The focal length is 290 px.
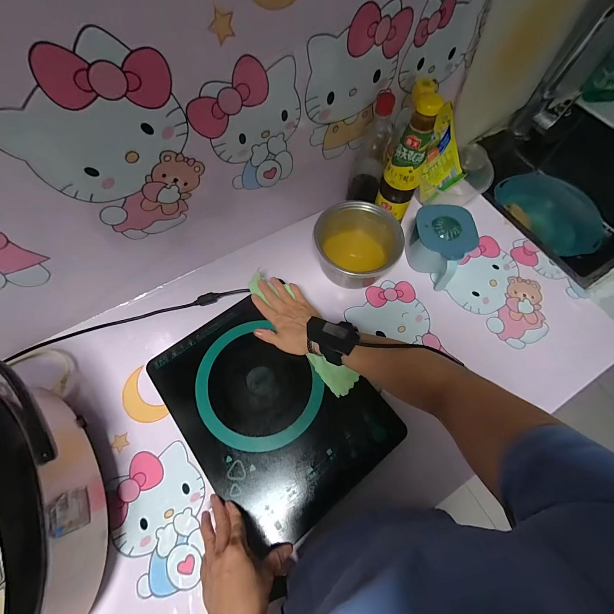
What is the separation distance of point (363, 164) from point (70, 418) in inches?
26.30

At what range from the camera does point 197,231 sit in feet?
2.26

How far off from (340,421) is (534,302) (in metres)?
0.46

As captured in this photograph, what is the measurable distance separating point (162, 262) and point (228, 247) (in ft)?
0.55

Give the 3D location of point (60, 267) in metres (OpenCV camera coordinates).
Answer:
(-0.417, -0.066, 0.494)

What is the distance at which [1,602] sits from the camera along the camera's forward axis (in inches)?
10.40

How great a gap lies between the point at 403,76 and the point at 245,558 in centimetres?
72.3

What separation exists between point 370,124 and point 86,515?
0.72 metres

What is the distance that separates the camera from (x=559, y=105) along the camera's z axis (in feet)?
2.63

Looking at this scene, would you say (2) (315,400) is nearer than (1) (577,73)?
Yes

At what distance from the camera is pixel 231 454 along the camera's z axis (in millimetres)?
436

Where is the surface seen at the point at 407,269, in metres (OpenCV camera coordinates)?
(0.213, -0.079, 0.620)

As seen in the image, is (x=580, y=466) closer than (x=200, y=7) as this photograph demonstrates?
Yes

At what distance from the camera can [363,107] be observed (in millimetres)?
489

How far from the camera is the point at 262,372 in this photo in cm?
48.1

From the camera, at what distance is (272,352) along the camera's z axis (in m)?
0.49

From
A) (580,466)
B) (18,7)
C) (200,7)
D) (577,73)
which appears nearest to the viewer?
(580,466)

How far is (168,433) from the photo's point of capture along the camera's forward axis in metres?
0.49

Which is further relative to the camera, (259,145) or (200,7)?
(259,145)

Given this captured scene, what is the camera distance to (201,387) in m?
0.47

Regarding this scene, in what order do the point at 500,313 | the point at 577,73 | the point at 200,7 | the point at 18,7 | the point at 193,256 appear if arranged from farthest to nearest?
the point at 577,73, the point at 193,256, the point at 500,313, the point at 18,7, the point at 200,7

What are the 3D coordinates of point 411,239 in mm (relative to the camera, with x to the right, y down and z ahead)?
(214, -138, 600)

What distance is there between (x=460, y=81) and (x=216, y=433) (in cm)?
75.8
